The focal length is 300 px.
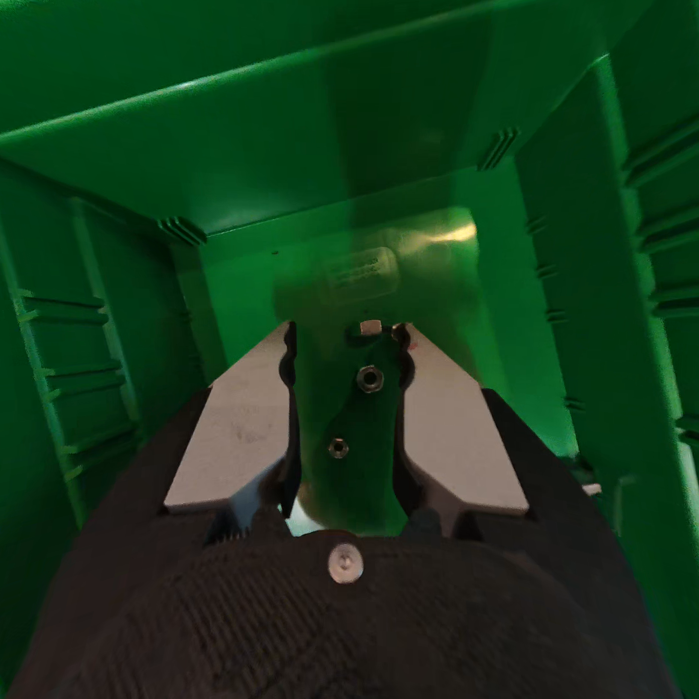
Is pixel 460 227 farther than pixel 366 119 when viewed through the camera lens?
Yes

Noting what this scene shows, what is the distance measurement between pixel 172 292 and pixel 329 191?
0.093m

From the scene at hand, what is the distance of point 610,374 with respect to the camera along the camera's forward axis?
130mm

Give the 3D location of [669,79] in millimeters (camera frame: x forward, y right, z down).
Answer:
(90, 94, -79)

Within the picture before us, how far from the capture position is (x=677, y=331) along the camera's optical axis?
0.104 metres

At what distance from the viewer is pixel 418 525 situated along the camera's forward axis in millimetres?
58

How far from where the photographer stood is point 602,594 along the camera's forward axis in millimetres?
49

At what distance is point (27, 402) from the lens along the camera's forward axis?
0.270 feet

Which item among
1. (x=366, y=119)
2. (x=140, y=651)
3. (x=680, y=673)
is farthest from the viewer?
(x=680, y=673)

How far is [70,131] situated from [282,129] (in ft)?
0.199

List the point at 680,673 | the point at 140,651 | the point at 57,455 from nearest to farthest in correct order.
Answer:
the point at 140,651, the point at 57,455, the point at 680,673

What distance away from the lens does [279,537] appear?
5.6cm

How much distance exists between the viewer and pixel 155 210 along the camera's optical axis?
13.0 centimetres

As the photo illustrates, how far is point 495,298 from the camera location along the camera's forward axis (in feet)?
0.521

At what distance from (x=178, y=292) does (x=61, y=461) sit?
9.4 centimetres

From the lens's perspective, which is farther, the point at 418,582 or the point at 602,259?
the point at 602,259

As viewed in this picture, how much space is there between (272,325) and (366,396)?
0.062 m

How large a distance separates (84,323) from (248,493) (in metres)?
0.088

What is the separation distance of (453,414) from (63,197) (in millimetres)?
150

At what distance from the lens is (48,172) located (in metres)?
0.098

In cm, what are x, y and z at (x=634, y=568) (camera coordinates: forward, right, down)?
(14.4, 13.6, 10.5)

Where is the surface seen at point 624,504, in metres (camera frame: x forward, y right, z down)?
(0.140, 0.128, 0.072)

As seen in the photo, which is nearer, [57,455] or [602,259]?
[57,455]
